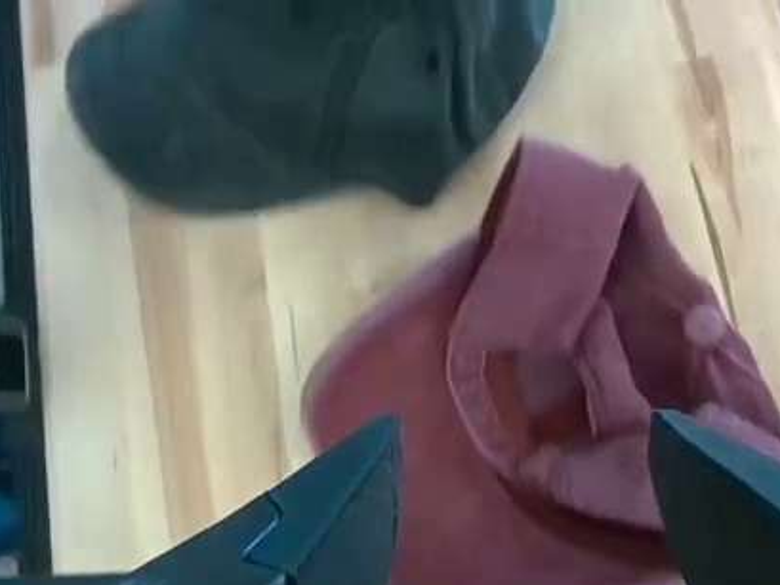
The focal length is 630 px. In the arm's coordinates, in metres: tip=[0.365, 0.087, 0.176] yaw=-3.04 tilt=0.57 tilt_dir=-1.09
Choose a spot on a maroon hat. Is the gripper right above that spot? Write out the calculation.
Maroon hat: pixel (590, 412)
Spot straight below the gripper: (591, 448)
Error right in the picture ≈ 0.000 m
Error up in the picture ≈ 0.015 m
Picture right, in the arm's axes = (cos(yaw), sin(yaw)) = (cos(-3.04), sin(-3.04)) = (-0.995, -0.101)
Picture up, in the arm's axes = (-sin(yaw), cos(yaw)) = (0.101, -0.995)
Move = error right × picture right + error up × picture up = 0.000 × (-0.995, -0.101) + 0.015 × (0.101, -0.995) = (0.002, -0.015) m
Target = tip + move = (0.365, 0.087) + (0.002, -0.015) = (0.367, 0.072) m
Length of the move = √(0.002² + (-0.015)²) = 0.015 m
Lined up (within 0.02 m)? 0.015 < 0.02, so yes
